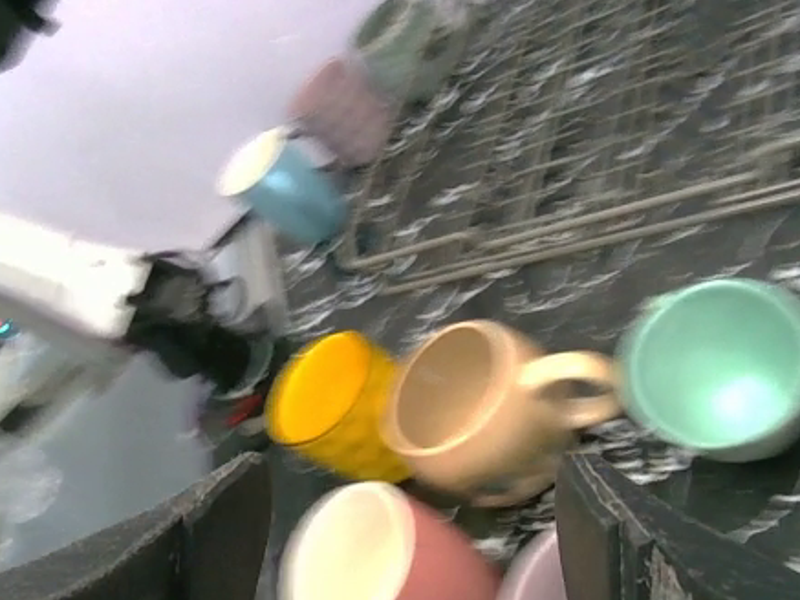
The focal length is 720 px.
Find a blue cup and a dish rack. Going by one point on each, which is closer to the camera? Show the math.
Blue cup: at (271, 176), depth: about 68.3 cm
Dish rack: at (661, 85), depth: about 54.7 cm
Comparison: 54.7 < 68.3
Answer: dish rack
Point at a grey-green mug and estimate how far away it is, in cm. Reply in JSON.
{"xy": [722, 359], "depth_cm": 37.7}
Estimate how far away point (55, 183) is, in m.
0.840
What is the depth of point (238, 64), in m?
0.808
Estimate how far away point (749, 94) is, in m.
0.486
